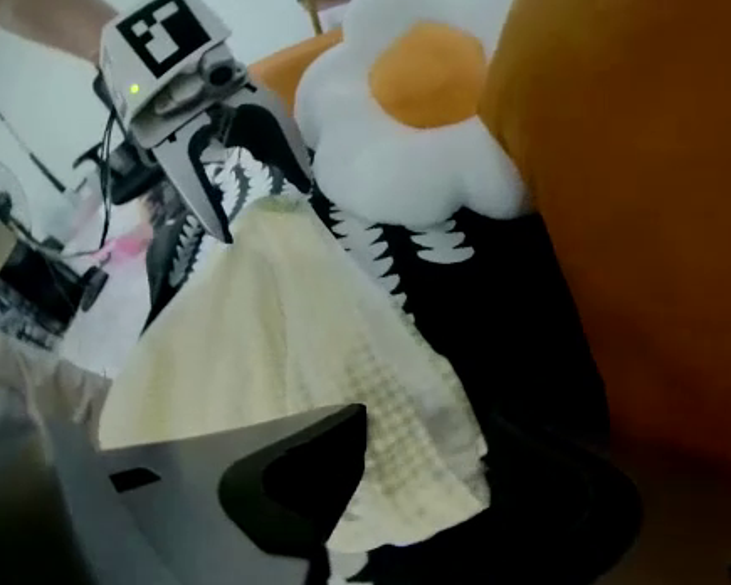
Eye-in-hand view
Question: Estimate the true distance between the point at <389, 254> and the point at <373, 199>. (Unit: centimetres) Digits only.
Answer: 5.4

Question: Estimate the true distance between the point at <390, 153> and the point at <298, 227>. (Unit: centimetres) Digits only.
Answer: 11.6

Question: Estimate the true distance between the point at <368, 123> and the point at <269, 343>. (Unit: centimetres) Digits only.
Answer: 22.7

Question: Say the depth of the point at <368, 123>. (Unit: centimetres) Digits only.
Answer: 23.3

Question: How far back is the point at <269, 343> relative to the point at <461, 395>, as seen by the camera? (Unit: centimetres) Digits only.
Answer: 7.8

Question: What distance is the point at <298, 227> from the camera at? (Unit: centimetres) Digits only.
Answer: 25.7

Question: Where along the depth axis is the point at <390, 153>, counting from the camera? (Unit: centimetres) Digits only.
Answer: 21.4

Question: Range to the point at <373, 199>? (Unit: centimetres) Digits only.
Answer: 22.2

